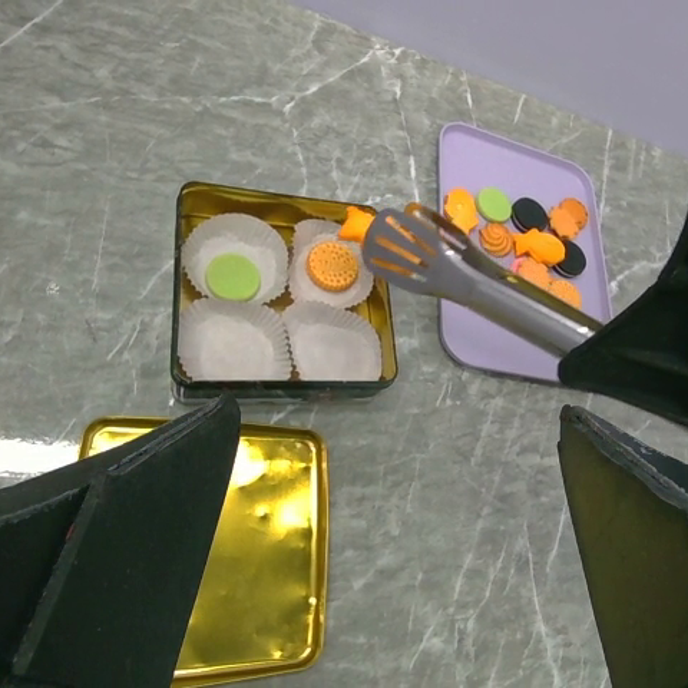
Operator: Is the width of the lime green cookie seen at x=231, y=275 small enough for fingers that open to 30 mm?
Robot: nope
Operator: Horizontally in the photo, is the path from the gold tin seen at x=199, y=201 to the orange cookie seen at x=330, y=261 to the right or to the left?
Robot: right
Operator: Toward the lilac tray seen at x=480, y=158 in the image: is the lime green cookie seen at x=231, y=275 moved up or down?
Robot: up
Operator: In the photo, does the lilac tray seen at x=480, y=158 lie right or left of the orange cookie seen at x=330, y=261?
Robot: right
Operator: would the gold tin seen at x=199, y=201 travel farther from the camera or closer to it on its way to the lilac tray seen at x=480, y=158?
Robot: farther
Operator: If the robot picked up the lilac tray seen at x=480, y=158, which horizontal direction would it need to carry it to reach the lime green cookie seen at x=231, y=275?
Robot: left
